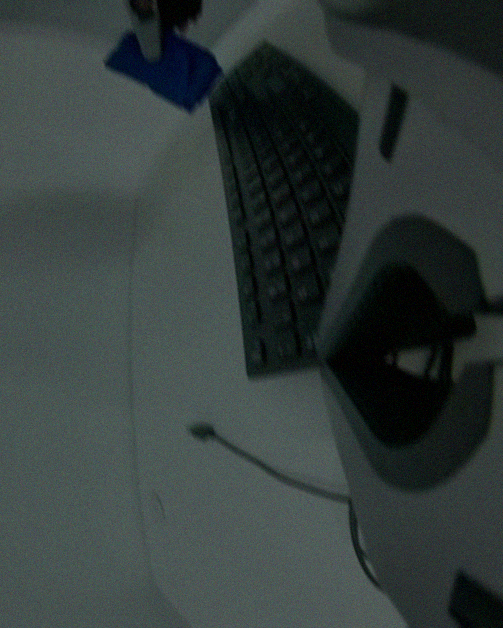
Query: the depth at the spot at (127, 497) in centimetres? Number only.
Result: 28.0
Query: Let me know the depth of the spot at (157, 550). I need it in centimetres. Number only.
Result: 23.6
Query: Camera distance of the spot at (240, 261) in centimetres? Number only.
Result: 17.7
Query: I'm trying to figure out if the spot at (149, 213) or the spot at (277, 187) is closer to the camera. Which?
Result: spot at (277, 187)
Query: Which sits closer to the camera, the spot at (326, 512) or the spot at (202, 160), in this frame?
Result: spot at (326, 512)
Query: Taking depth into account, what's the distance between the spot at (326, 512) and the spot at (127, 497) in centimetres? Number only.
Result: 37.5
